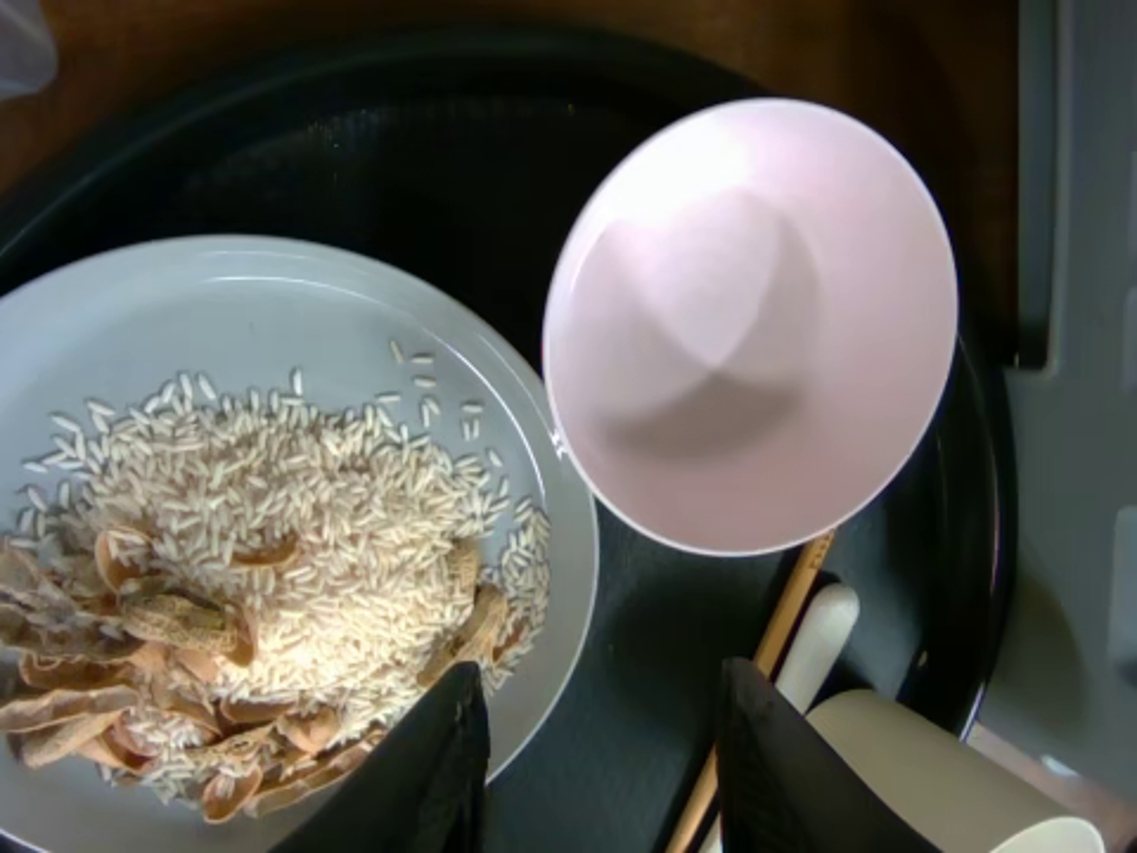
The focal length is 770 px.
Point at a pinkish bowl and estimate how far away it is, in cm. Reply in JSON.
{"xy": [752, 318], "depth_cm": 24.9}
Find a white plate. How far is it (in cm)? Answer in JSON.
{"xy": [240, 309], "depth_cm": 20.2}
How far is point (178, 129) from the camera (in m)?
0.180
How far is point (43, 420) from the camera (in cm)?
19.5
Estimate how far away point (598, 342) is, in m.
0.231
